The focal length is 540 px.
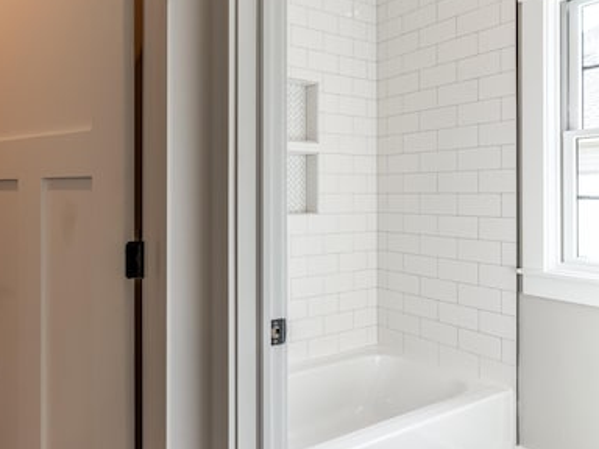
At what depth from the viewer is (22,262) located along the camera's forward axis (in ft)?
4.59

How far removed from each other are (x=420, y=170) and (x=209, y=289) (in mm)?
2132

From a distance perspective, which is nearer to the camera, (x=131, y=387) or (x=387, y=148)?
(x=131, y=387)

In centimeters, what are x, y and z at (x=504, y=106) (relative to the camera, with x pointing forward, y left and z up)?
(263, -95, 56)

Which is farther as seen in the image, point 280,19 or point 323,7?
point 323,7

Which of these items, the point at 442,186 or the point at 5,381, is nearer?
the point at 5,381

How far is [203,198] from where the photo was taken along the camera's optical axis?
3.57 ft

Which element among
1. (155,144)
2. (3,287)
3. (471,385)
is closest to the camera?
(155,144)

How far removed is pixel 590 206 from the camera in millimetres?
2517

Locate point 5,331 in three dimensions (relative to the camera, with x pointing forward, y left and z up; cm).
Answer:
(147, 83, -30)

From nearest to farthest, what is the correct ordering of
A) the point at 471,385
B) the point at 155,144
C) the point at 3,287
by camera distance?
the point at 155,144
the point at 3,287
the point at 471,385

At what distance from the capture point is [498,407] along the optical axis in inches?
102

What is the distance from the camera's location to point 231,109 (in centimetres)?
105

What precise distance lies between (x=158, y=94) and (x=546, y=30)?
205 centimetres

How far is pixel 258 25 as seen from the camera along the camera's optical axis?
1.07 metres

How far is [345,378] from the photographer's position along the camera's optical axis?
304cm

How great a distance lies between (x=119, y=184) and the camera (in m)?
1.16

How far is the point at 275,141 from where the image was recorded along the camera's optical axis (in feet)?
3.63

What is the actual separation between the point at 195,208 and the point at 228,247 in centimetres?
11

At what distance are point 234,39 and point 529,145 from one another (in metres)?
1.91

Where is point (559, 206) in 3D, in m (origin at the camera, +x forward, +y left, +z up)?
(2.56, -1.15, 0.09)

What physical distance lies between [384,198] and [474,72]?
0.86m

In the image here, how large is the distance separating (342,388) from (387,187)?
1148 millimetres
